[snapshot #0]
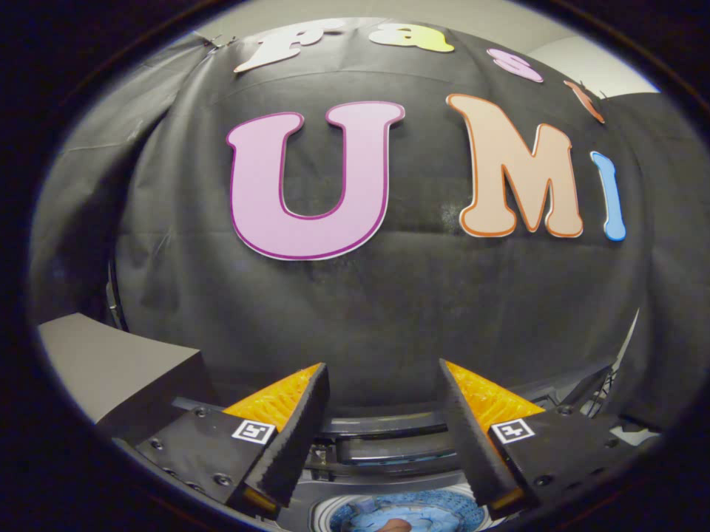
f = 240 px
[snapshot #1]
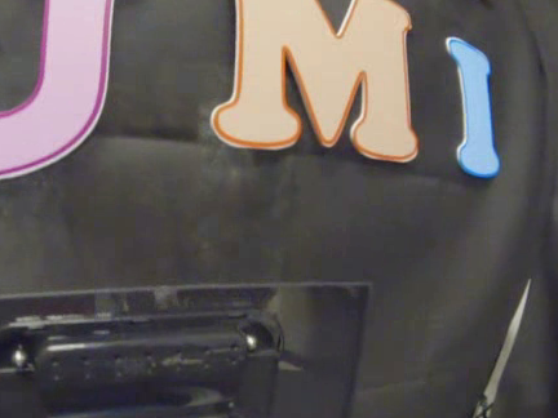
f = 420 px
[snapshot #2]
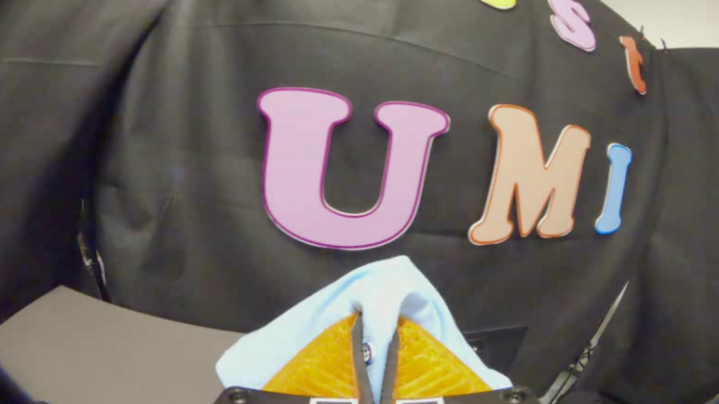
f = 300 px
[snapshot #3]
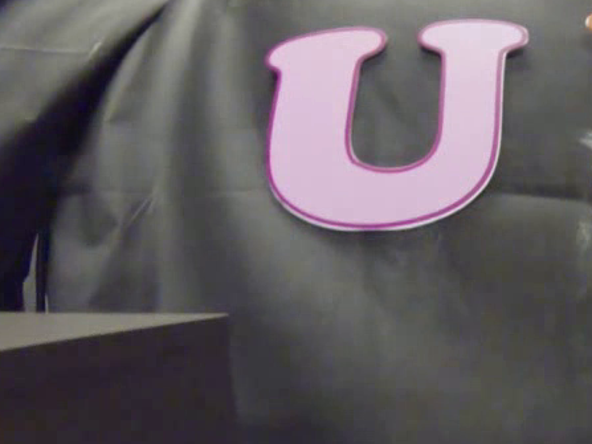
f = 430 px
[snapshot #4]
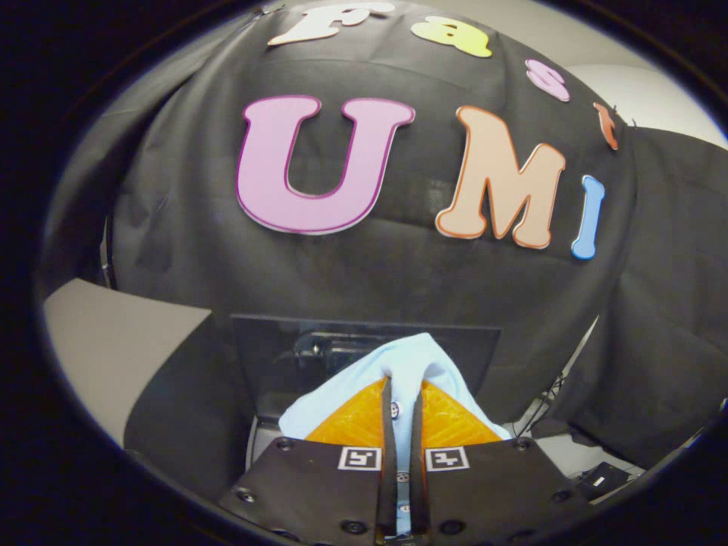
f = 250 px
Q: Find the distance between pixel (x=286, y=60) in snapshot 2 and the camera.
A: 456 mm
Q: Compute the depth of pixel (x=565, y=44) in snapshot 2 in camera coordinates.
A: 525 mm
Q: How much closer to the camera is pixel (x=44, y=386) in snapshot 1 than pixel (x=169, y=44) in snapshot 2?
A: 200 mm
